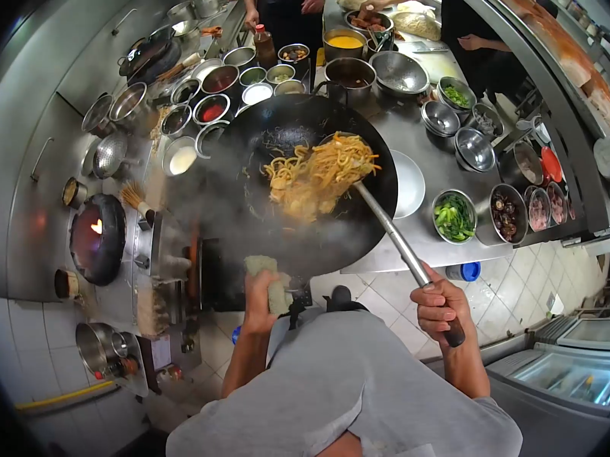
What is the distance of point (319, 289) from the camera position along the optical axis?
4.521ft

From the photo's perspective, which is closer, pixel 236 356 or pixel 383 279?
pixel 236 356

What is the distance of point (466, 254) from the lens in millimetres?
612

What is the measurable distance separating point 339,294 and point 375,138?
106.5 centimetres

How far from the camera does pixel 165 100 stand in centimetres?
106.3

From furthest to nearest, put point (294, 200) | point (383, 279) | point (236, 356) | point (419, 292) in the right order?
1. point (383, 279)
2. point (294, 200)
3. point (236, 356)
4. point (419, 292)

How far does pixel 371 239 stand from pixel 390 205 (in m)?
0.097

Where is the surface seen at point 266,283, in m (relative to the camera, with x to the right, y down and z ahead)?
(-0.069, 0.098, 0.409)

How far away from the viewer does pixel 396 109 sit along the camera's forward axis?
2.362 ft

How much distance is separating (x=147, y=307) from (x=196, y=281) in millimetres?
566

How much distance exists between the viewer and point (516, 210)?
0.539m

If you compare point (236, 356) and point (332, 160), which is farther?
point (332, 160)

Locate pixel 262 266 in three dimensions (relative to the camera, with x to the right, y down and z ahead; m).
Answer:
(-0.080, 0.072, 0.435)

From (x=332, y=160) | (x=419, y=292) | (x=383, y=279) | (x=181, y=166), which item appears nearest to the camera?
(x=419, y=292)

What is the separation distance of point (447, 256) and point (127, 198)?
1.225 meters

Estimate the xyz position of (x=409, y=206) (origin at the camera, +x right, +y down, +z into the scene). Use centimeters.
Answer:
(30.4, -6.3, 63.1)

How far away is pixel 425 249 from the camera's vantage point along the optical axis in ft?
2.103

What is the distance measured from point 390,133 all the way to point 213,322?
1.516 m

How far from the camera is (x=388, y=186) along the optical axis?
1.733ft

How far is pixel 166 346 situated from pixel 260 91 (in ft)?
4.695

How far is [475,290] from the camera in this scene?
1.362 meters

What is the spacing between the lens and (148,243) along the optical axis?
76.4cm
